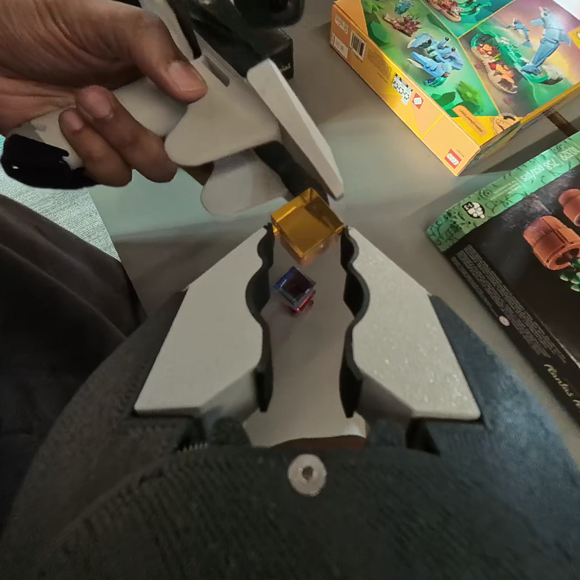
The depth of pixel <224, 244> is 37 cm.
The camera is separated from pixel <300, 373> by 34 cm.
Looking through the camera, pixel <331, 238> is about 15 cm away.
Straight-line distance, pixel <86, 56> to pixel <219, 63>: 6 cm.
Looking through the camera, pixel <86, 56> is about 14 cm away.
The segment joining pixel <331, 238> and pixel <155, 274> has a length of 28 cm.
